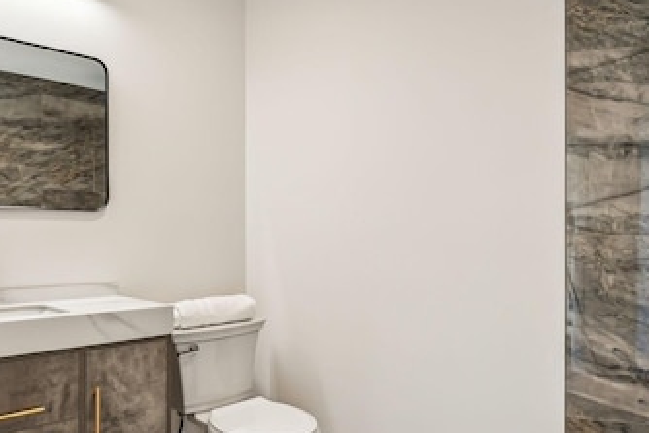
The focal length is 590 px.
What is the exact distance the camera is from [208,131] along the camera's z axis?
305 cm

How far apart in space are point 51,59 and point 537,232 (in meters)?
2.11

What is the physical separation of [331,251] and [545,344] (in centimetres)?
112

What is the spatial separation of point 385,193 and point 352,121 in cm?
40

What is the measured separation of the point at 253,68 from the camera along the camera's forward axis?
3.20 metres

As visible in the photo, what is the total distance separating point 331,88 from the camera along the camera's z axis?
2.98 m

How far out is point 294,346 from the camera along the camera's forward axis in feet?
10.0

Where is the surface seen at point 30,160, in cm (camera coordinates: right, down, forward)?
(-111, -21, 244)

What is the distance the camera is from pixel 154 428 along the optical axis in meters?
2.22

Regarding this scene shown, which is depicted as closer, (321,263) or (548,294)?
(548,294)

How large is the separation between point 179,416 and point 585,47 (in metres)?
2.41

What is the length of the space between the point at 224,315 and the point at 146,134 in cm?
90

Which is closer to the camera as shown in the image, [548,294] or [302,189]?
[548,294]

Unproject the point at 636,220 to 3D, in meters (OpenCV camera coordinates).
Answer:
(1.30, 0.02, 2.32)

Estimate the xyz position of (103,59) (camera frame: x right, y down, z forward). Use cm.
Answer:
(-91, -66, 267)

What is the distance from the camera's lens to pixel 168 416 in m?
2.26

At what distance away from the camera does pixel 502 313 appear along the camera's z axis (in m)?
2.57

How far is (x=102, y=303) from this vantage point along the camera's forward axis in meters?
2.39

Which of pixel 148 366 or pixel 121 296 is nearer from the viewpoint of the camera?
pixel 148 366

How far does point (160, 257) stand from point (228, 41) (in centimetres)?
116

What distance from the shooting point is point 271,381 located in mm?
3115
